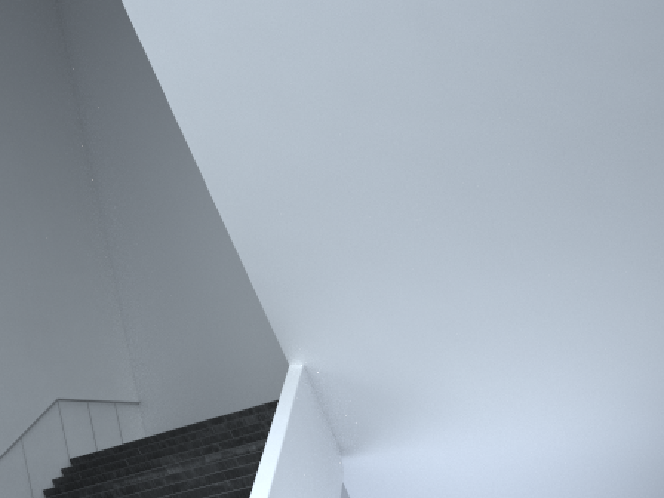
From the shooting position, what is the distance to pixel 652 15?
38.4ft

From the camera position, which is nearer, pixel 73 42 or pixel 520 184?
pixel 520 184

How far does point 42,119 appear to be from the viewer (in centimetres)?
2589

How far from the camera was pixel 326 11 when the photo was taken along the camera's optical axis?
12.9 metres

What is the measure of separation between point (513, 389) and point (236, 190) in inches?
173

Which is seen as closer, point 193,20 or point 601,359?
point 193,20

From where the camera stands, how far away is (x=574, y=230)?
14111mm

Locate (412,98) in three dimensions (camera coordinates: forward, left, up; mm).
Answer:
(13448, -807, 1497)

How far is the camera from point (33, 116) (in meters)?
25.6

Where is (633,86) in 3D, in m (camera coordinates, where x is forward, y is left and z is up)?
(12.36, -2.76, 1.47)

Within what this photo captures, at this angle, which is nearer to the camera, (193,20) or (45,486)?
(193,20)

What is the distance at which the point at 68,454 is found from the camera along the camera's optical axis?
910 inches

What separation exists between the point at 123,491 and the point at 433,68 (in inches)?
386

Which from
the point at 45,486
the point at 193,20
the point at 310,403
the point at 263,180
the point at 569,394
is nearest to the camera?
the point at 193,20

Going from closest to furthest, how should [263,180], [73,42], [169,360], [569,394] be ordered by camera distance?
[263,180], [569,394], [169,360], [73,42]

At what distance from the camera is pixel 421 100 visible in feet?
44.0

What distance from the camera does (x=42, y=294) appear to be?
78.3 feet

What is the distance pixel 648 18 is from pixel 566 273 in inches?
147

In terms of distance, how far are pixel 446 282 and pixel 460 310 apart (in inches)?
20.4

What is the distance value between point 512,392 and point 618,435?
1.46 m

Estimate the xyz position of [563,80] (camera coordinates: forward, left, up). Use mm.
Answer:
(12595, -2168, 1560)

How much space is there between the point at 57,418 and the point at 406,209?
10.6 metres

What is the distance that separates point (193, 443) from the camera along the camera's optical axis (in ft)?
67.8
